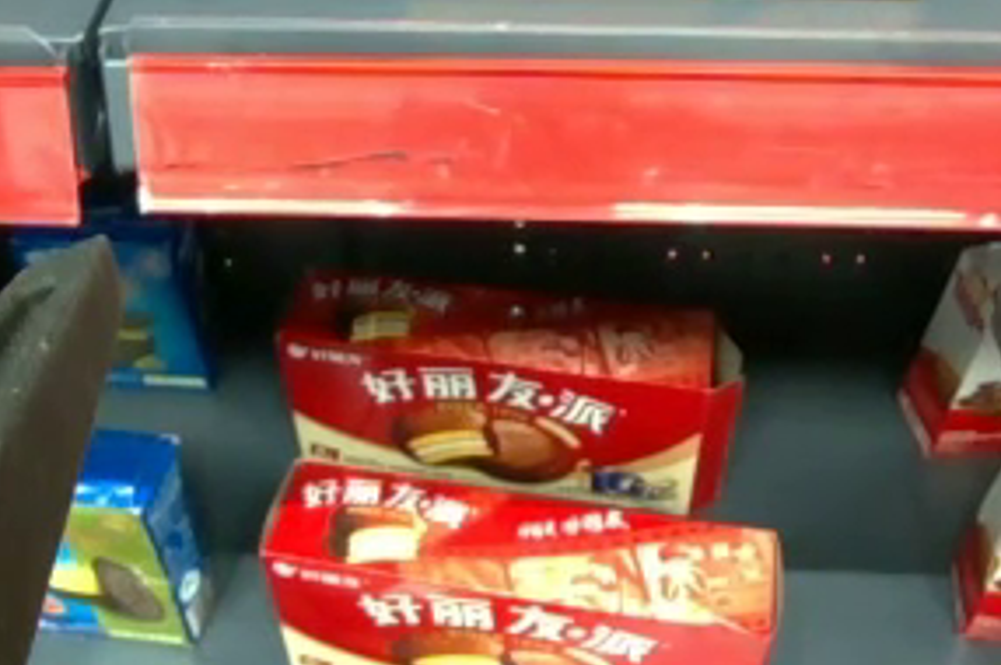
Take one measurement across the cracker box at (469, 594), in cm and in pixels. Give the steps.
Physical size: about 22.8 cm
Opposite edges: (264, 563), (772, 642)
Size in pixels = sqrt((772 - 264)^2 + (642 - 563)^2) = 514 px
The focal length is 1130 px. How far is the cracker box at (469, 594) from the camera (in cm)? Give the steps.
Distance from the camera = focal length * physical size / size in pixels = 1130 * 22.8 / 514 = 50.1 cm
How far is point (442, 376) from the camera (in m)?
0.56
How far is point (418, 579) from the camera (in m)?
0.50
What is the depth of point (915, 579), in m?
0.59
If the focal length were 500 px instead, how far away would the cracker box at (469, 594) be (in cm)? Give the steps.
Distance from the camera = focal length * physical size / size in pixels = 500 * 22.8 / 514 = 22.2 cm
